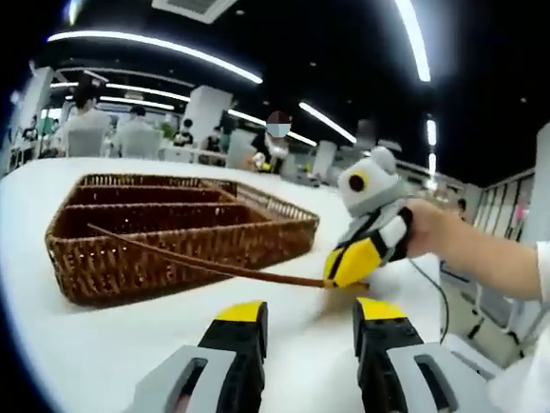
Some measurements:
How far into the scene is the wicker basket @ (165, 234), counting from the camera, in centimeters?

13.6 cm

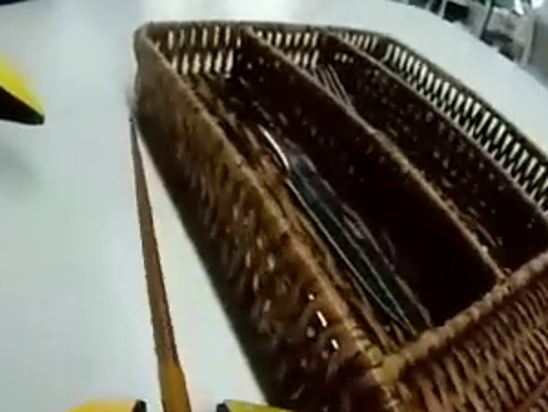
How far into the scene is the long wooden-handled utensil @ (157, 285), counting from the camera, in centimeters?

14.8 cm

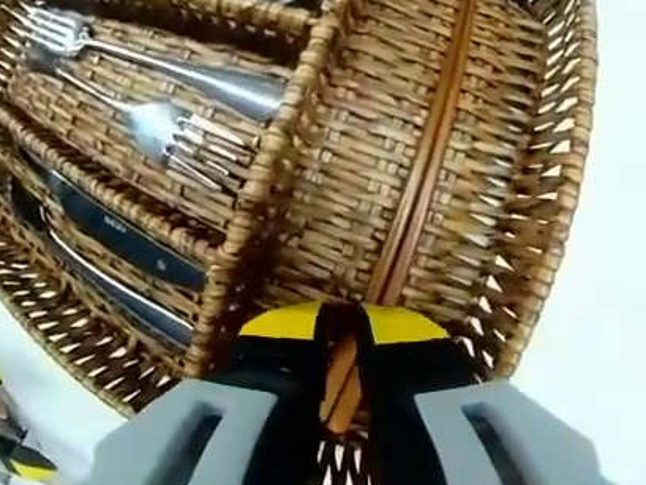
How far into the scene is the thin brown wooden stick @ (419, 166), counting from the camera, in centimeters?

12.9 cm

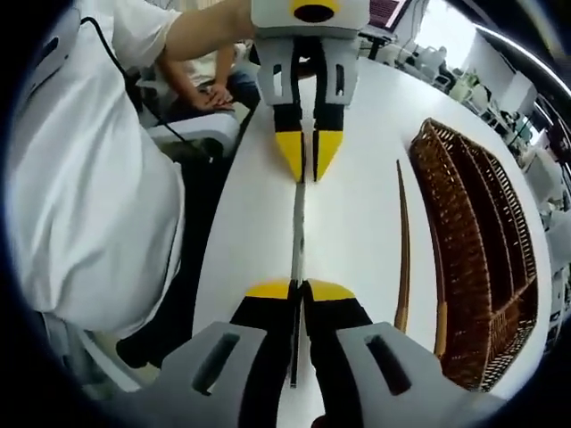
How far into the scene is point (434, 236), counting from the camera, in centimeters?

15.4 cm

